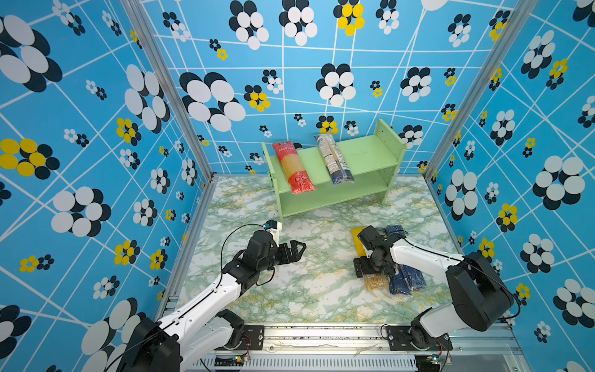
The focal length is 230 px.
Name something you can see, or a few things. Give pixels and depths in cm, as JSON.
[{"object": "red spaghetti package", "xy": [300, 181], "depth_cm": 76.8}]
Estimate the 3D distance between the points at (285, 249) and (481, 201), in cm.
78.5
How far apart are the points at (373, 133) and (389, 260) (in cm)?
57.1
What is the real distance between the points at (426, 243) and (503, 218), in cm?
27.5
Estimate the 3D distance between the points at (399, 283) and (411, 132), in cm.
66.8
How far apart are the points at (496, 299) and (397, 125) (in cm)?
78.9
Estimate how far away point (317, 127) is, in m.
1.052
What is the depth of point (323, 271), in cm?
89.8
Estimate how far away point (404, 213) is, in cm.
107.1
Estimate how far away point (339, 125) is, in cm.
105.0
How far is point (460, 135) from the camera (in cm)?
101.1
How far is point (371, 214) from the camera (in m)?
1.068
